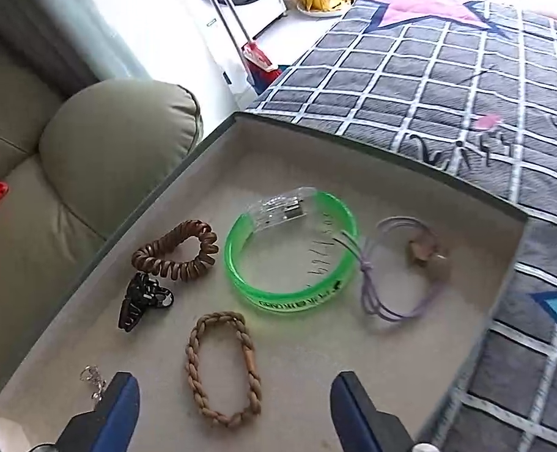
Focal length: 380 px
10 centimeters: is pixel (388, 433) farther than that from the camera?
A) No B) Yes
A)
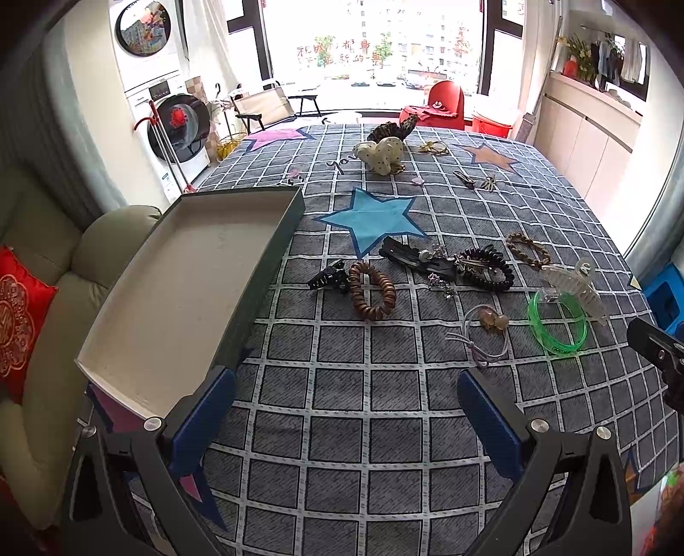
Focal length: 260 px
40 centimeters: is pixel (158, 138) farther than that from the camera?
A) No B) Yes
B)
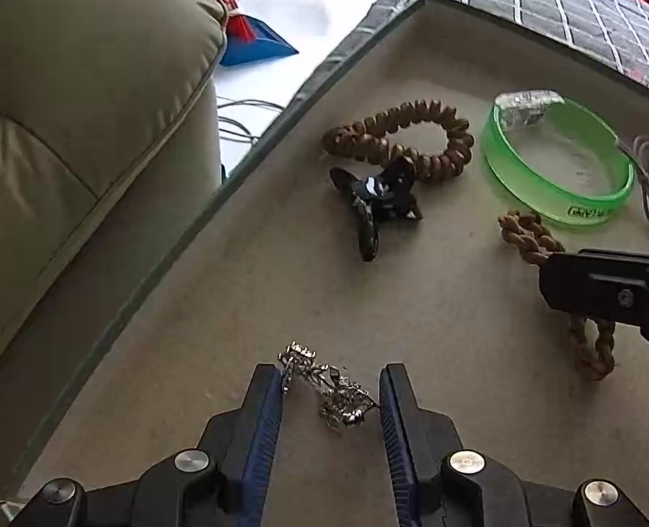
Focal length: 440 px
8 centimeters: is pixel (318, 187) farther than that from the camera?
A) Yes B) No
A)
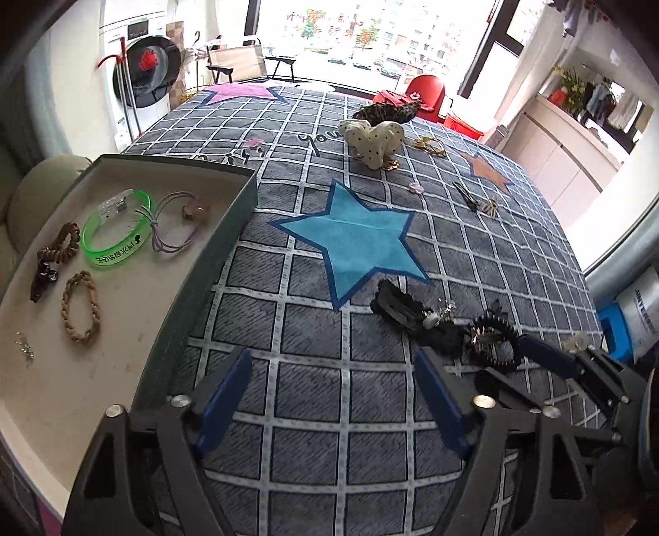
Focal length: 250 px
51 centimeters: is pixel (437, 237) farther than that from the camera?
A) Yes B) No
B)
